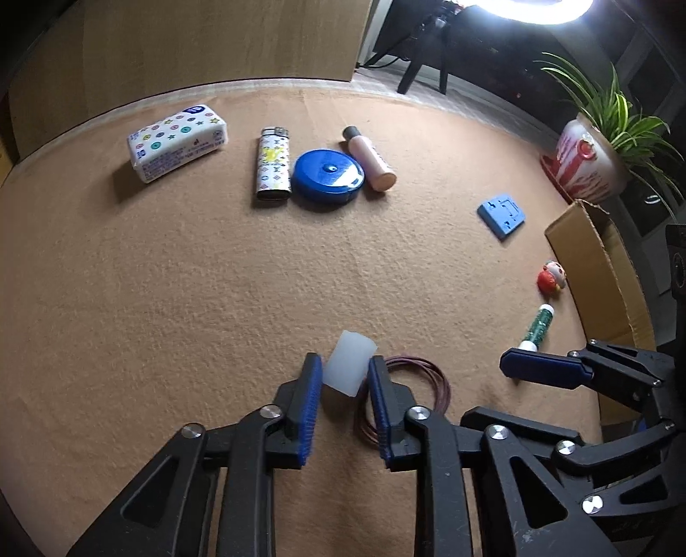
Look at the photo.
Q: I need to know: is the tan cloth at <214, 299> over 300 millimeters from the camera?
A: no
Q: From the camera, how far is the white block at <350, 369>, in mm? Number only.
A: 125
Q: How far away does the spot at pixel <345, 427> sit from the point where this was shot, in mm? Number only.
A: 120
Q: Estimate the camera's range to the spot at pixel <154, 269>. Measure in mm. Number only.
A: 126
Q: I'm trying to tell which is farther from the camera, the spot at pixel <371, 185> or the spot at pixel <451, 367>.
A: spot at pixel <371, 185>
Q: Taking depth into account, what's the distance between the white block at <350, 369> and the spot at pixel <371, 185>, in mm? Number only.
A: 139
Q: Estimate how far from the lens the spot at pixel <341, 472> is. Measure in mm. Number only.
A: 110
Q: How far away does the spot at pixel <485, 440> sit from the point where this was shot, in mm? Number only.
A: 63
